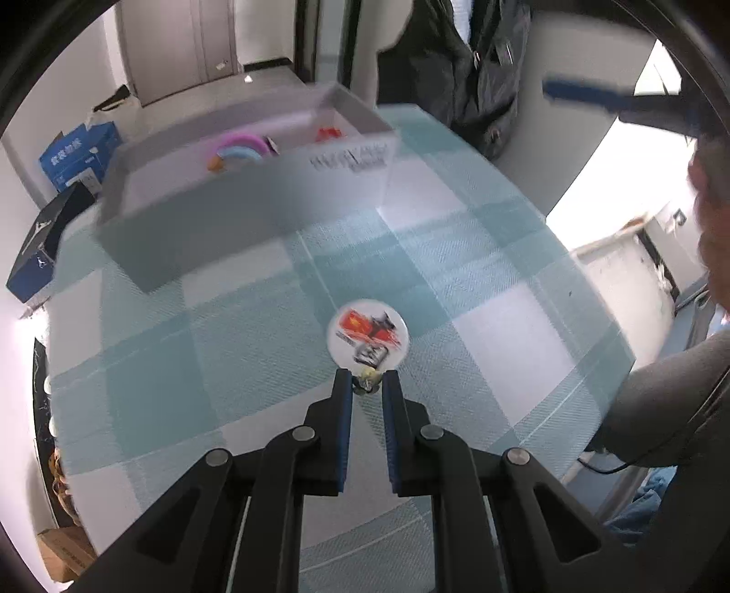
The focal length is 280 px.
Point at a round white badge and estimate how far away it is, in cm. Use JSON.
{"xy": [366, 334], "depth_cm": 14.4}
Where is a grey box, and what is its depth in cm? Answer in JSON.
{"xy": [171, 217], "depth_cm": 11.1}
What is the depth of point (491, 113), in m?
0.30
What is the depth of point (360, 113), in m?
0.16
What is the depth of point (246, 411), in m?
0.12
